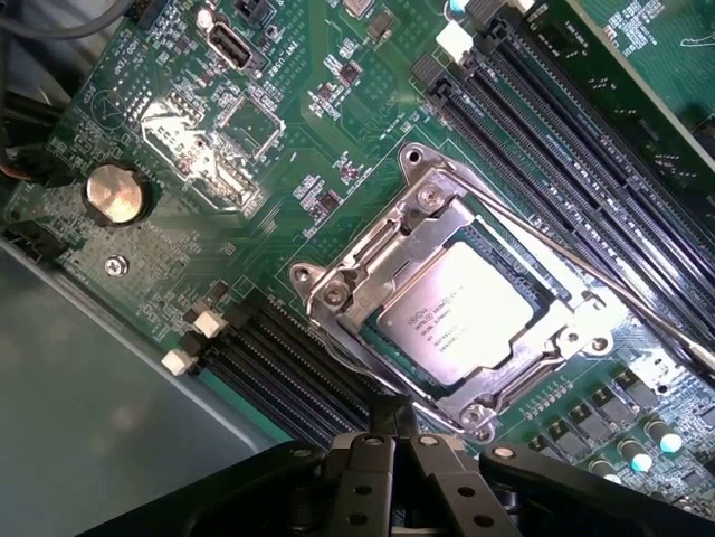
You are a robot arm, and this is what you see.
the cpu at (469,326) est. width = 43 millimeters
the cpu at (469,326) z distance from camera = 152 millimeters
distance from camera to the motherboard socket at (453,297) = 150 millimeters
